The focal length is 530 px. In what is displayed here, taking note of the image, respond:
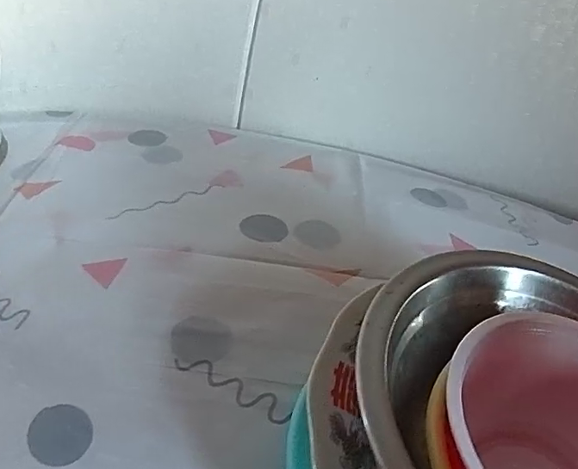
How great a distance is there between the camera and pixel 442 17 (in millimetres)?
402

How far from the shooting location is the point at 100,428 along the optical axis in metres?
0.21

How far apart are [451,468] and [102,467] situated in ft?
0.46

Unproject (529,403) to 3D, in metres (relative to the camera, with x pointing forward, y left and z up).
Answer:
(0.186, -0.095, -0.064)

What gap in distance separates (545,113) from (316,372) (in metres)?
0.38

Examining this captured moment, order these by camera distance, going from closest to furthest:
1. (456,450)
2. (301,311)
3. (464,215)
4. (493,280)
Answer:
(456,450) → (493,280) → (301,311) → (464,215)

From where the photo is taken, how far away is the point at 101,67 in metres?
0.43

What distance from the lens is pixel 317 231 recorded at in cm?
34.8

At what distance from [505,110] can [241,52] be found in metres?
0.23

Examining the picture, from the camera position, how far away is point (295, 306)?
285 millimetres

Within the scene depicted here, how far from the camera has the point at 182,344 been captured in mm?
252

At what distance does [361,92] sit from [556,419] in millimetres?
331

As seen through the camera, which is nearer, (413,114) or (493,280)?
(493,280)

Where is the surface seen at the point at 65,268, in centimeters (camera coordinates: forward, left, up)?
(28.5, 12.7, -1.2)

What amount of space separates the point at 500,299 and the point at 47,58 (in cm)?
41.1

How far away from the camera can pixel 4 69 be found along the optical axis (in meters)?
0.42

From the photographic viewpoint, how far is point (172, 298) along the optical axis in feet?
0.91

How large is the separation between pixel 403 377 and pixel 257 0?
13.33 inches

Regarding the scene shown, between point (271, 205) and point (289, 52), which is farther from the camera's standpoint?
point (289, 52)

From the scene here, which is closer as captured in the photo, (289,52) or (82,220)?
(82,220)

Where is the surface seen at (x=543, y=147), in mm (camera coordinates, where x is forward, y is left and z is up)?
(464, -235, 96)

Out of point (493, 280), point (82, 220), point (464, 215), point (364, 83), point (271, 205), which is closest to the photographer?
point (493, 280)

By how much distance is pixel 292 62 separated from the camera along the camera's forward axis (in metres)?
0.43
